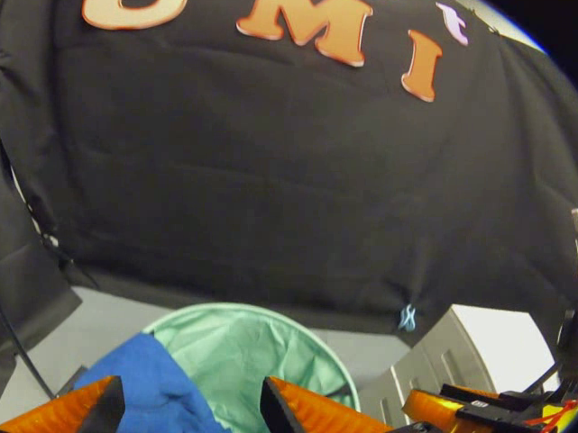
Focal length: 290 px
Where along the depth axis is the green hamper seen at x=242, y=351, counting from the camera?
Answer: 20.5 in
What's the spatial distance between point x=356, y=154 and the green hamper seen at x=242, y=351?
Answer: 26.1 in
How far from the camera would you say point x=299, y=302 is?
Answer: 41.0 in
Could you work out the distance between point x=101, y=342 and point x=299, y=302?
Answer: 28.4 in
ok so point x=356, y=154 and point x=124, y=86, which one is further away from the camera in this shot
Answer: point x=356, y=154
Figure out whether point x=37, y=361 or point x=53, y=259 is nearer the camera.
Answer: point x=37, y=361
